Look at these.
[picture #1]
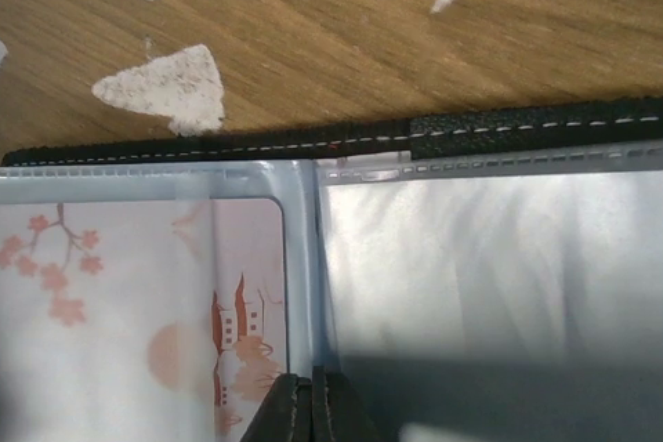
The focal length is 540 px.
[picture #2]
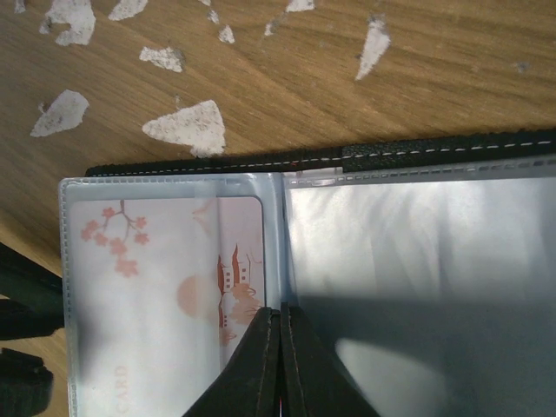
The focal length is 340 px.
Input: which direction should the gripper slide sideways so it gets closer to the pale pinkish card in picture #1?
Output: left
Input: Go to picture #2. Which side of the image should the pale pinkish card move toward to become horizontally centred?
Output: right
